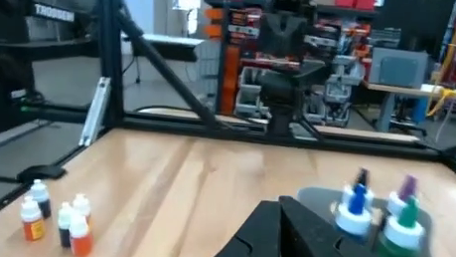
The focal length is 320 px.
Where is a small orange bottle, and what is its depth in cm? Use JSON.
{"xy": [78, 229], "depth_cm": 32.8}
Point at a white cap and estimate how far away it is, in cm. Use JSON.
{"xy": [30, 210], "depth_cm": 33.9}
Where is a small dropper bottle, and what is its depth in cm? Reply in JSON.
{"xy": [352, 215], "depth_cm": 27.5}
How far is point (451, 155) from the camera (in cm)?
68.5
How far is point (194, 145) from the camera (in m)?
0.649
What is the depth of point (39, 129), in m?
2.844
